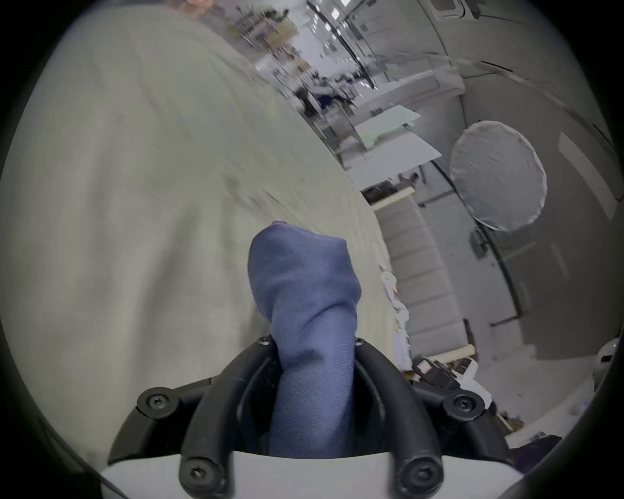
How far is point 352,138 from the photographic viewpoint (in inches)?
156.02

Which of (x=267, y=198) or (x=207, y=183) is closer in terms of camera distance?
(x=207, y=183)

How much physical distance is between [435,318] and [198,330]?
1.12 m

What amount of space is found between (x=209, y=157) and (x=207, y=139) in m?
0.04

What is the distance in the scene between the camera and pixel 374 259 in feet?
2.74

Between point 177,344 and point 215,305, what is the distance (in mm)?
57

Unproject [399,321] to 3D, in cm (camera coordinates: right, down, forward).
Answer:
(44.2, 36.4, 83.3)

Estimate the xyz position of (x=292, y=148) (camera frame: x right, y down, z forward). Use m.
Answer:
(-0.060, -0.300, 0.493)

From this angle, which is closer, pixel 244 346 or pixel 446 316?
pixel 244 346

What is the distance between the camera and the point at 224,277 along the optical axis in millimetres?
187

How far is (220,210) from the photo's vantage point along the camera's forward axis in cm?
21.2

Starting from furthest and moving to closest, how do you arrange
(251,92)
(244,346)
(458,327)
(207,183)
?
(458,327)
(251,92)
(207,183)
(244,346)

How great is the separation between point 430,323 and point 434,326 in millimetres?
32

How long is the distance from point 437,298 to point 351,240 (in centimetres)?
71.1

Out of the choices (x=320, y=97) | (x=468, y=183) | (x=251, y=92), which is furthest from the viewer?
(x=320, y=97)

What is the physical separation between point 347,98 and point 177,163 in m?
4.28

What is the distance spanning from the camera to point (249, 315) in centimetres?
19.7

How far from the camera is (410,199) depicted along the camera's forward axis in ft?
4.08

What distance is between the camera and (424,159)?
237.4 cm

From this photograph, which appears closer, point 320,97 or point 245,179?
point 245,179

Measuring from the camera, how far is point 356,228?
760 mm

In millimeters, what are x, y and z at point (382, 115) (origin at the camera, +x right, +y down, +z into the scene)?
(1701, -3301, 3536)

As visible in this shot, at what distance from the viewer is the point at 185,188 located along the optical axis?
17.3 centimetres
